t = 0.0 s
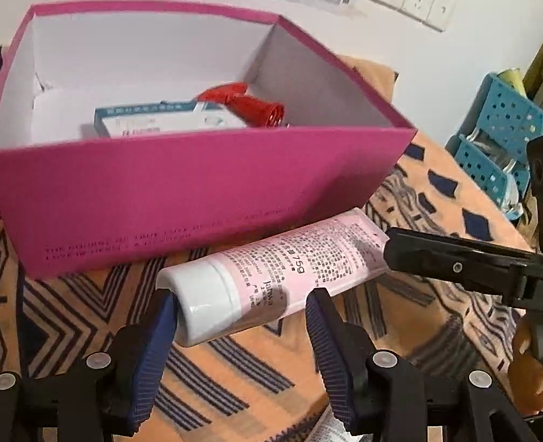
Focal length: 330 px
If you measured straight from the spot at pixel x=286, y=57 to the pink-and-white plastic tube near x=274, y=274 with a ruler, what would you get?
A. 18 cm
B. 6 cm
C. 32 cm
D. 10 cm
C
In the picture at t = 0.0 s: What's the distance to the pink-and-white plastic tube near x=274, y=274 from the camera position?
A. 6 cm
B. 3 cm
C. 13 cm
C
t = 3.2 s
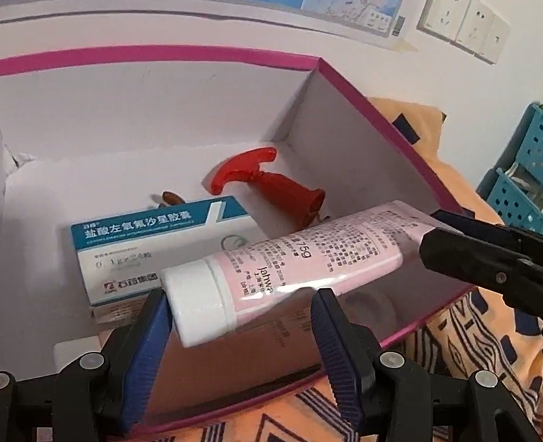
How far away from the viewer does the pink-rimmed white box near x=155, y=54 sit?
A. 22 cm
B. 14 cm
A
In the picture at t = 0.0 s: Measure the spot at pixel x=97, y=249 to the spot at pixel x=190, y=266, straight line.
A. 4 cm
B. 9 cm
B
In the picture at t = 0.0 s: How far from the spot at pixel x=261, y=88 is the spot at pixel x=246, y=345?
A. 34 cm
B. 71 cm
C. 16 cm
A
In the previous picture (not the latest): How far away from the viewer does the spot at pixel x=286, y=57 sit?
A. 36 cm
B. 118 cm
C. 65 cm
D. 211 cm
A
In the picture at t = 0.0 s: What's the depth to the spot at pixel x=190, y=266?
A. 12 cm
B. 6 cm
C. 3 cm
A
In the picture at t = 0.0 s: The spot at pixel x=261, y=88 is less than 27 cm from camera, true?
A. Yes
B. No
B
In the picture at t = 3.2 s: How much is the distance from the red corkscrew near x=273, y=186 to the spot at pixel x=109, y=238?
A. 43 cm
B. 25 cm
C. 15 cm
C
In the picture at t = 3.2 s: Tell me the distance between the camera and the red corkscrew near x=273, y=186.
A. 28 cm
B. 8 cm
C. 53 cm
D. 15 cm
A
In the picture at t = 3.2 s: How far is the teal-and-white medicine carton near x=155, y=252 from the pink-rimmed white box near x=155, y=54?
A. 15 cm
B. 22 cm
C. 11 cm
A
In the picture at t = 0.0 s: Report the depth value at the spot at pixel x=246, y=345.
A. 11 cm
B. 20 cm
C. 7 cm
B
